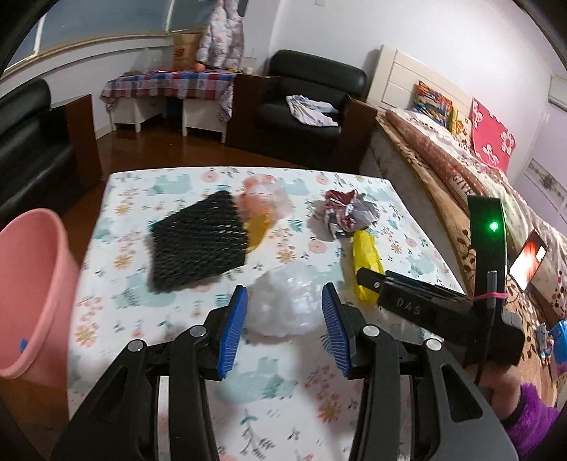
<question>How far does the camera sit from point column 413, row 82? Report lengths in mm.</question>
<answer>I'd say 1284 mm.</answer>
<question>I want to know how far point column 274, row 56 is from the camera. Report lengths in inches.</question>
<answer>54.5 in from the camera.</answer>
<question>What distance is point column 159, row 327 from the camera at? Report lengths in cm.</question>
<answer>15.4 cm from the camera.</answer>
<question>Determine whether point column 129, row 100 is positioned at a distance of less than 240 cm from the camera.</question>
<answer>Yes</answer>
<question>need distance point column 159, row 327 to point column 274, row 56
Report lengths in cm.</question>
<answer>My estimate is 198.7 cm.</answer>
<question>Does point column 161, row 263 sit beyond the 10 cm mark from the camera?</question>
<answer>Yes</answer>
